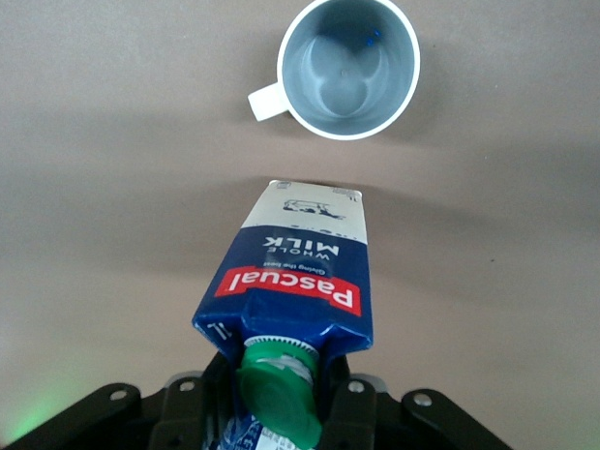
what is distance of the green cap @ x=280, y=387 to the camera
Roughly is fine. The green cap @ x=280, y=387 appears at a camera distance of 121 mm.
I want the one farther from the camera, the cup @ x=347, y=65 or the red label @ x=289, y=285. Ranking the cup @ x=347, y=65 and the red label @ x=289, y=285 by depth, the farther comes out as the cup.
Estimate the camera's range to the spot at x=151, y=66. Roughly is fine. The depth of the spot at x=151, y=66 is 317 mm.
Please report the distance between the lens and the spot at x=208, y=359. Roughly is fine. By my estimate, the spot at x=208, y=359 is 428 mm from the camera.
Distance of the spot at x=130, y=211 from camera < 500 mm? Yes.
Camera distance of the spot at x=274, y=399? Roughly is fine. In this image, the depth of the spot at x=274, y=399 is roughly 124 mm.
